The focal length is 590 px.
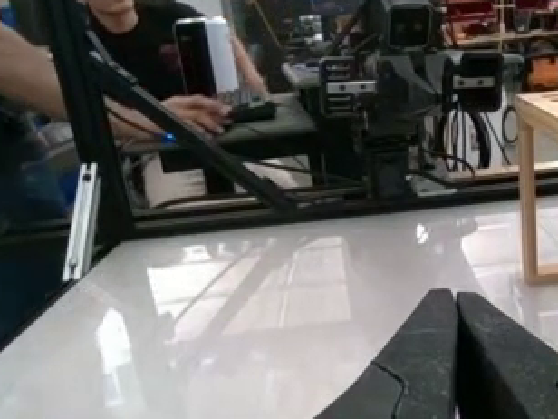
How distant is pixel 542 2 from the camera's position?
4040mm

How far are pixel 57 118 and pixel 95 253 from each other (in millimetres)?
205

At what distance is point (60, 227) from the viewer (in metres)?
0.897

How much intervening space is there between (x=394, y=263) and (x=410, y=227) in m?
0.106

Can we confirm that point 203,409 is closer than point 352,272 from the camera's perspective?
Yes

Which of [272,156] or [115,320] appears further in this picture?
[272,156]

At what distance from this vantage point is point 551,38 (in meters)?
4.015

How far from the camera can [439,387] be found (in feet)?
0.218

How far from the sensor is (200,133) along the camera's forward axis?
801mm

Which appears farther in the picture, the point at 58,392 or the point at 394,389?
the point at 58,392

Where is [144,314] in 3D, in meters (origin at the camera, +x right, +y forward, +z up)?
(-0.128, 0.614, -0.104)

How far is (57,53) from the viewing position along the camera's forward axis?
2.507 ft

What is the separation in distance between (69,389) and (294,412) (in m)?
0.196

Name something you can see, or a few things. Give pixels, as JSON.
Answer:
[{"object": "person", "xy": [124, 13]}]

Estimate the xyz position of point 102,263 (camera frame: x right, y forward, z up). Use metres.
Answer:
(-0.209, 0.777, -0.067)

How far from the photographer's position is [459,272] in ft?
1.886

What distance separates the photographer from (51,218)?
0.945 meters

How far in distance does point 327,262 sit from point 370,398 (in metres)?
0.599
